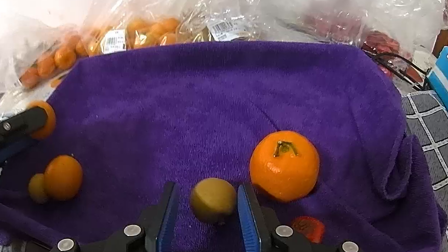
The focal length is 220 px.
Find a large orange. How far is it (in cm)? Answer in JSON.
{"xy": [285, 160], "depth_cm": 11.3}
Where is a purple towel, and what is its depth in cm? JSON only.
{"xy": [184, 114], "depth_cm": 19.4}
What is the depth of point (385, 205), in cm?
10.9
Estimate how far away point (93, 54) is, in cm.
30.4
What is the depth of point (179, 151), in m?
0.169
